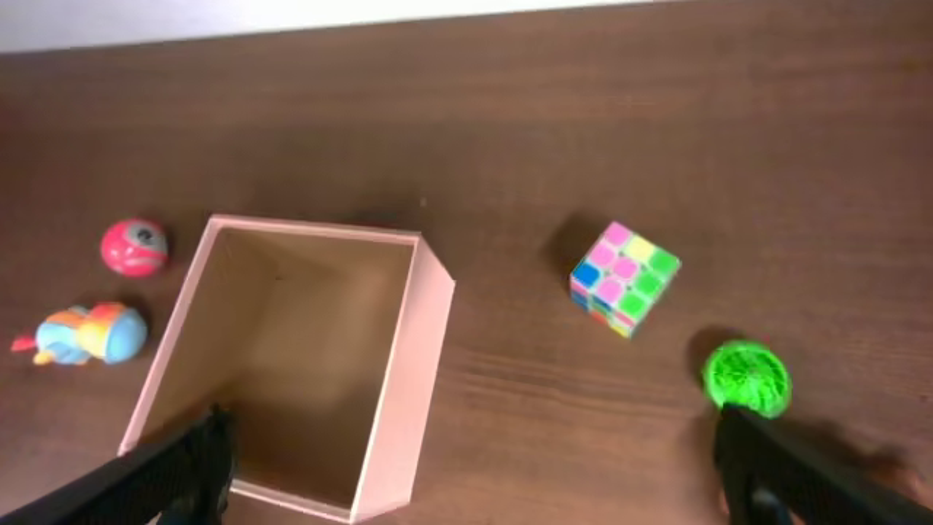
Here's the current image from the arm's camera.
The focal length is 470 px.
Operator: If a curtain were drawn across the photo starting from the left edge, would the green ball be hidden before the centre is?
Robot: no
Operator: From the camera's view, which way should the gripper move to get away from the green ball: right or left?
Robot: left
